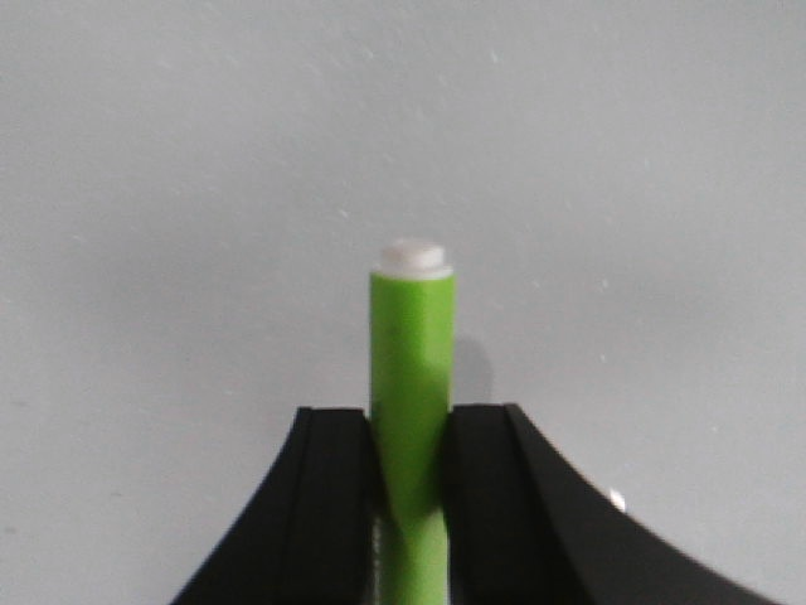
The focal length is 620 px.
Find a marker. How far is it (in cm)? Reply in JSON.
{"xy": [409, 416], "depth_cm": 10.5}
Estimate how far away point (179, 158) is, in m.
0.150
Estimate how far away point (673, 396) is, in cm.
14.4
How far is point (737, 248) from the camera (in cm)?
14.0
